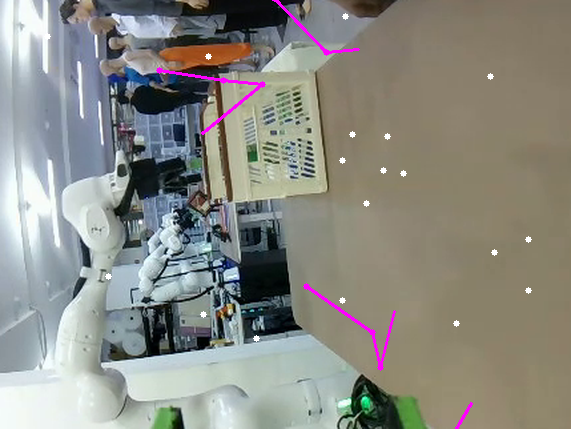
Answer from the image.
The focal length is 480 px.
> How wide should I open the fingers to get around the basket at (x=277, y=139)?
7.0 inches
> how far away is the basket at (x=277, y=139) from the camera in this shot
33.9 inches
